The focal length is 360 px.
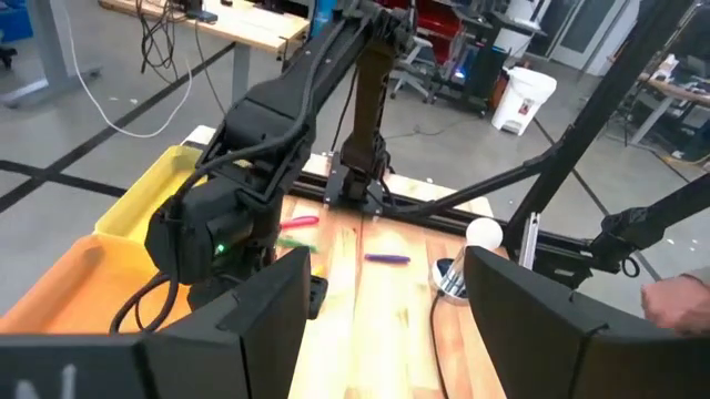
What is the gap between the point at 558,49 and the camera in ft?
16.697

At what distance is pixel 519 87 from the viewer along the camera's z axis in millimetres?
3526

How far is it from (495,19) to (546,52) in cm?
176.7

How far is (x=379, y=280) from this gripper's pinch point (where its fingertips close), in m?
0.542

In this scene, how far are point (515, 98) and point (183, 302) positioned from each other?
3.784 meters

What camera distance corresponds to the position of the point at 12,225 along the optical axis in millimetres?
1533

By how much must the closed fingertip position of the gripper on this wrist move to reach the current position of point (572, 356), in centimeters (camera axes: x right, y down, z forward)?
(2.7, 0.7, -4.8)

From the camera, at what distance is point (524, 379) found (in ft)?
0.248

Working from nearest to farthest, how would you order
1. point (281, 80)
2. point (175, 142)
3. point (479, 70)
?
point (281, 80) < point (175, 142) < point (479, 70)

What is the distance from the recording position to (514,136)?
152.05 inches

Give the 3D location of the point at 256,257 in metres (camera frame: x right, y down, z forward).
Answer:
(-0.103, 0.056, 0.366)

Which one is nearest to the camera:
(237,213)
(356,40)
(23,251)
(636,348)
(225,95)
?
(636,348)

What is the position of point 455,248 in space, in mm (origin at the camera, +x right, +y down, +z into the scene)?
(207, 98, 764)

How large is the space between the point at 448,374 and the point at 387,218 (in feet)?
1.122

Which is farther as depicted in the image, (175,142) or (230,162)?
(175,142)

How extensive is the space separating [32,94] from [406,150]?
8.355 ft

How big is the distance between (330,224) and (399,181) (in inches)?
10.46

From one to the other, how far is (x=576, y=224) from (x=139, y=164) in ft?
10.053

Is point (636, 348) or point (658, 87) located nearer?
point (636, 348)

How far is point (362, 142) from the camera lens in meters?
0.649

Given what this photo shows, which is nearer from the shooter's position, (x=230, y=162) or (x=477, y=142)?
(x=230, y=162)

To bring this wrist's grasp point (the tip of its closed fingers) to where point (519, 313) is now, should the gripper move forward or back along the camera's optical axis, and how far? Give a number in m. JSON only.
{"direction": "back", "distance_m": 0.033}

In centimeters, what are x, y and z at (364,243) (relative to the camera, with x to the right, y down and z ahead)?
(1.2, 7.9, 70.2)

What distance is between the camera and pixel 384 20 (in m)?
0.428

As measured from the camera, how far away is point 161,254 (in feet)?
0.954

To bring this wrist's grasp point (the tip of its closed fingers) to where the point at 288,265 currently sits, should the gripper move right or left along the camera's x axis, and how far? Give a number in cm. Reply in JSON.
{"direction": "left", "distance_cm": 2.7}

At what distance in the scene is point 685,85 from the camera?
439.1 cm
